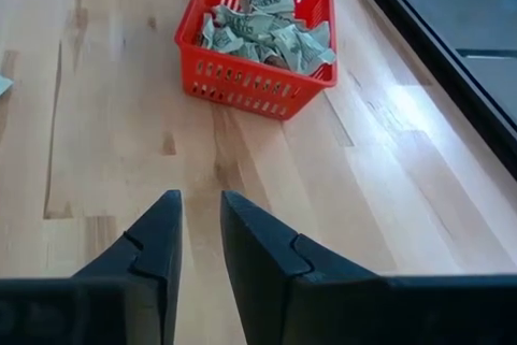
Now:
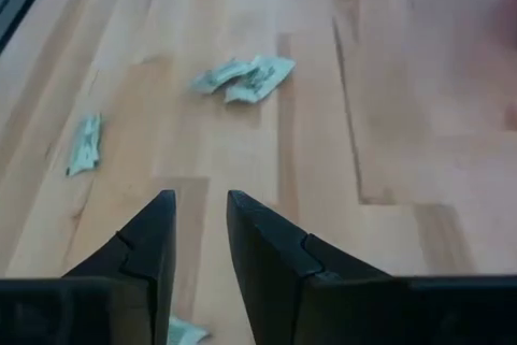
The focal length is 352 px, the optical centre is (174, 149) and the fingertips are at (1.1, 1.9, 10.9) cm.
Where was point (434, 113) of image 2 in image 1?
[119, 138]
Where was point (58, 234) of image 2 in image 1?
out of view
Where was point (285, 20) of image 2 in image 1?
[15, 37]
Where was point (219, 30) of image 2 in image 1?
out of view
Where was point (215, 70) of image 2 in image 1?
out of view
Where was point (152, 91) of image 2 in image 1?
out of view
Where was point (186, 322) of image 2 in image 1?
out of view
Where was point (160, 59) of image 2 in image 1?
out of view
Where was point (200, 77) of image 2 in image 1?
out of view
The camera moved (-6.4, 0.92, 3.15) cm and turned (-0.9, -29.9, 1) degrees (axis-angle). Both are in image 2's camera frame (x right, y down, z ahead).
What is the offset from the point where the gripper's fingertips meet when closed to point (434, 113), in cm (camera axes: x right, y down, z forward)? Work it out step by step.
In image 1: (119, 138)
Lens distortion: small
Without the rotation = (119, 138) rotated by (0.9, 29.9, -1) degrees = (309, 131)
Disparity in x = 309 - 434 = -125 px
Pixels from centre = 309 - 174 = 135 px
Depth = (focal length * move right - pixels from centre * move ahead) / disparity = (352 * (-6.4) - 135 * 3.15) / (-125) = (-2252.8 - 425.25) / (-125) = -2678.05 / (-125) = 21.4 cm
Right of the camera ~ 16.1 cm
Down from the camera ~ -2.2 cm
From the fingertips = (right, down, depth) - fingertips = (16.1, -2.2, 21.4) - (1.1, 1.9, 10.9) = (15.0, -4.1, 10.5) cm
Between the fingers? no
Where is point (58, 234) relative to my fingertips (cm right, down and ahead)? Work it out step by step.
In image 1: out of view, so can't triangulate
Depth by eye ~ 24.0 cm
Right of the camera = (x - centre x) * depth / focal length = (58 - 174) * 24.0 / 352 = -7.9 cm
Down from the camera = (y - centre y) * depth / focal length = (234 - 149) * 24.0 / 352 = 5.8 cm
From the fingertips = (right, down, depth) - fingertips = (-7.9, 5.8, 24.0) - (1.1, 1.9, 10.9) = (-9.0, 3.9, 13.1) cm
Between the fingers? no
